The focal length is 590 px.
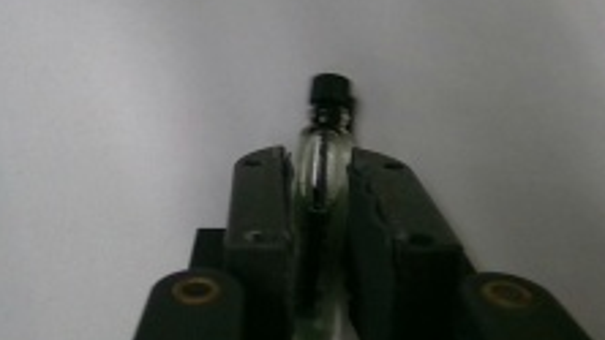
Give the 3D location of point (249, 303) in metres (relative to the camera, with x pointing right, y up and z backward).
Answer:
(-0.006, -0.016, -0.072)

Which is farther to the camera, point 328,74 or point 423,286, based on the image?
point 328,74

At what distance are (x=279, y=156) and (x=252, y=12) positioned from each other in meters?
0.044

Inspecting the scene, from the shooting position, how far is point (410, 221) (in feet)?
0.250

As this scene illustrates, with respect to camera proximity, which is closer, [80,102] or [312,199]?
[312,199]

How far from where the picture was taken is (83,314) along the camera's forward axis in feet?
0.359

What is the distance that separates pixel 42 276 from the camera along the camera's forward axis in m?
0.110

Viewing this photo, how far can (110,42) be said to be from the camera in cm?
12.1

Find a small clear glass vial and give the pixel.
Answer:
[320, 183]

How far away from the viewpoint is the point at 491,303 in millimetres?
66

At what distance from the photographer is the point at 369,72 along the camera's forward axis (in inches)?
4.82

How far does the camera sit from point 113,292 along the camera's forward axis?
4.35 inches

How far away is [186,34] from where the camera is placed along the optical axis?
0.122m

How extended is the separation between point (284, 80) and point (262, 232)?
54 millimetres

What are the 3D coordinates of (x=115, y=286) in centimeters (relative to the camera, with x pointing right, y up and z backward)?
(-3.5, -2.2, -11.1)

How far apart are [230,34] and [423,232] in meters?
0.068

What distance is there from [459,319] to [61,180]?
0.081m
